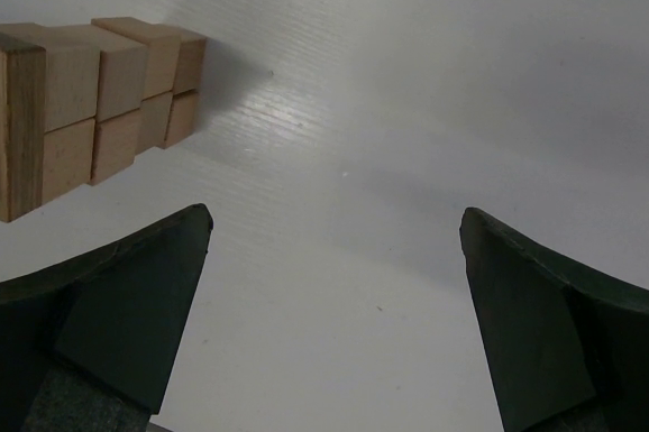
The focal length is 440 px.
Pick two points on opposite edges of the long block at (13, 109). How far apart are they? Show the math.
Physical span ≈ 6.0 cm
Edge pixels: (13, 38), (13, 219)
Apparent span = 219 - 38 = 181 px
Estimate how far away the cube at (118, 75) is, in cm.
18.2
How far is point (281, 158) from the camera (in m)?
0.27
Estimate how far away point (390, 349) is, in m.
0.31
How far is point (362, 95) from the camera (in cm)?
25.0
